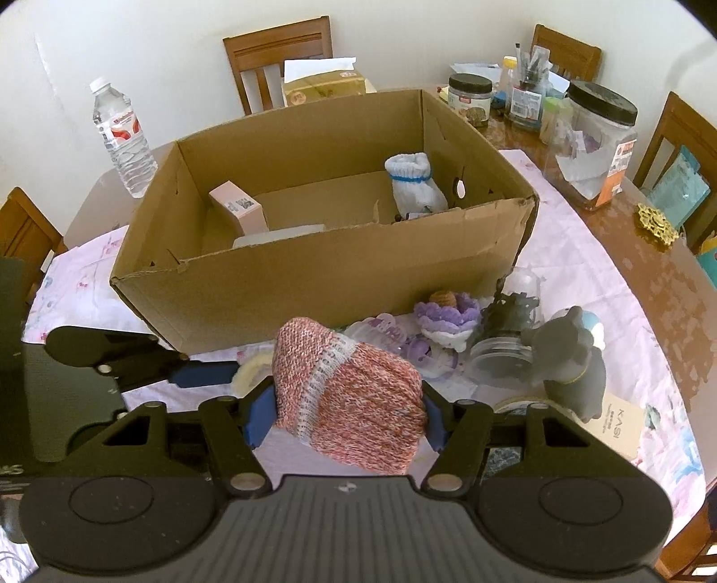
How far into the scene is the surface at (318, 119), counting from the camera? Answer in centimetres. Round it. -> ~32 cm
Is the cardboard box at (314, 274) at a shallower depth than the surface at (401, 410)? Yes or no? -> No
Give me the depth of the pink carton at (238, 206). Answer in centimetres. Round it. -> ~31 cm
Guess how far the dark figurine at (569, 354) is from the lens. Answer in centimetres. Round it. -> ~14 cm
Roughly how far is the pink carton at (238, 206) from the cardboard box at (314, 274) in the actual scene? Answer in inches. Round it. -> ~6 in
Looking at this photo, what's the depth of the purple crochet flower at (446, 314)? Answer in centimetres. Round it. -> ~21 cm
